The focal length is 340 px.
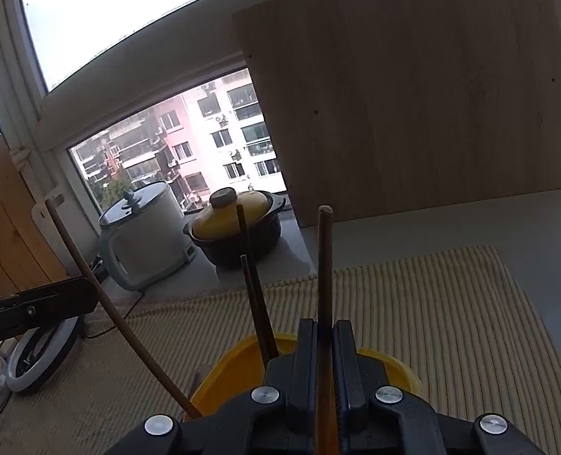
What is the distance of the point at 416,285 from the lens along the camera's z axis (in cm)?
41.0

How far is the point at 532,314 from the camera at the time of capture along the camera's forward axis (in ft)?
0.998

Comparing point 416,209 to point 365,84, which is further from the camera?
point 416,209

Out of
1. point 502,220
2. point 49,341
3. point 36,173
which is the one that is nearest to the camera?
point 502,220

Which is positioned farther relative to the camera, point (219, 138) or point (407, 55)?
point (219, 138)

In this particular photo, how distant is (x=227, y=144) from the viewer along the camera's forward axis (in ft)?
2.331

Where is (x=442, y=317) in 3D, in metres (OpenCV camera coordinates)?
(0.187, 0.105, 0.356)

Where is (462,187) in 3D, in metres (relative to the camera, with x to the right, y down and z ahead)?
(0.312, -0.072, 0.527)

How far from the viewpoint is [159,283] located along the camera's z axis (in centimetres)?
64.1

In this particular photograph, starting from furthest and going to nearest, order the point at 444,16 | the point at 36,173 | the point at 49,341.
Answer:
1. the point at 36,173
2. the point at 49,341
3. the point at 444,16

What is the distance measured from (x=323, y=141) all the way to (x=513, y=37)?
36.8cm

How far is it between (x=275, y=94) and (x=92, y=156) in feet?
1.817

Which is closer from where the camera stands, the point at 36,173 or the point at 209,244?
the point at 209,244

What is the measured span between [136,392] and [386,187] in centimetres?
51.5

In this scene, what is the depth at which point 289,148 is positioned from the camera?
1.884 feet

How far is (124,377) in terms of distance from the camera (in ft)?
1.447

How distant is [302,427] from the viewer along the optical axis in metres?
0.070

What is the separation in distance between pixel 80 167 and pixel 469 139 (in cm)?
91.9

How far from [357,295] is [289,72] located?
358 mm

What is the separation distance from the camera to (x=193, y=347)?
1.489 ft

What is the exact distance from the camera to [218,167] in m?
0.745

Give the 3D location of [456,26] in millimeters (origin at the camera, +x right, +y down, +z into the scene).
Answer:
(256, -310, 401)

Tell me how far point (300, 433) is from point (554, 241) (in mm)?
502
